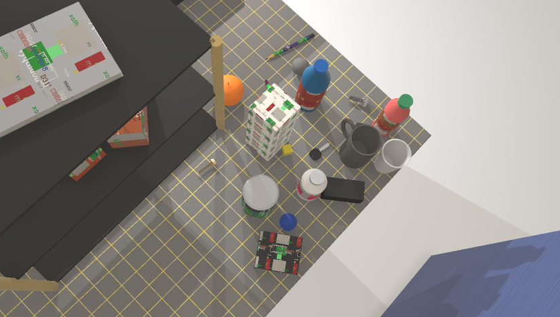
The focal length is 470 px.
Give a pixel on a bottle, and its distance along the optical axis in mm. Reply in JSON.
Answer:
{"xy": [311, 184], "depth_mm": 975}

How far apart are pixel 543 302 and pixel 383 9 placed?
1448mm

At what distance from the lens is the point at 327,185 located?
104.0 centimetres

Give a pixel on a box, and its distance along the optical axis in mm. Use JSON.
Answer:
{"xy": [278, 253], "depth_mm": 999}

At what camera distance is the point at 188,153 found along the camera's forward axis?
3.473 ft

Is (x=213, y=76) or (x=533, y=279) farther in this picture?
(x=533, y=279)

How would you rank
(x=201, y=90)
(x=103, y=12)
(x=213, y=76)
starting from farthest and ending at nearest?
(x=201, y=90), (x=213, y=76), (x=103, y=12)

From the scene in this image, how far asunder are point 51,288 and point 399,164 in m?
0.771

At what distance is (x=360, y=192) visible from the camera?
1.043 metres

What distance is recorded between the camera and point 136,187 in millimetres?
1026

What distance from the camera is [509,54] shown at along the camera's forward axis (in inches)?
79.20

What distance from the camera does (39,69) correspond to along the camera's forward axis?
26.51 inches

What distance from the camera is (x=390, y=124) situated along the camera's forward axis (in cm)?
104.9

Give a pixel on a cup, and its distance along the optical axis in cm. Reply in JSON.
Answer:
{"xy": [393, 156], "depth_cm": 109.4}

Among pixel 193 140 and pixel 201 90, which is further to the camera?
pixel 193 140

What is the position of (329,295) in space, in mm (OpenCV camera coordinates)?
(174, 483, 1655)

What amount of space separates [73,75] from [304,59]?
58.1 centimetres

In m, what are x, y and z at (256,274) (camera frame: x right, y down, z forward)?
(-0.050, 0.249, 1.008)

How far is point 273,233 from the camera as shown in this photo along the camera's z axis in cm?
101.0

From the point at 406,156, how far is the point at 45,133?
719mm
